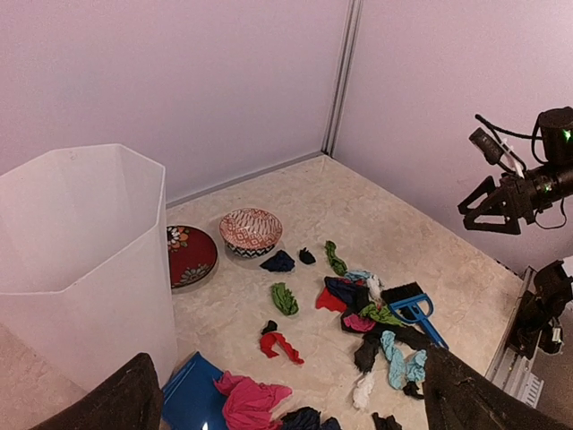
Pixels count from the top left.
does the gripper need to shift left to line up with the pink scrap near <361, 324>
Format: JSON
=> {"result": false}
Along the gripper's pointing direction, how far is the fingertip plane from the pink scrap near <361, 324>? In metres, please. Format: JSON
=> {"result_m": 0.299}
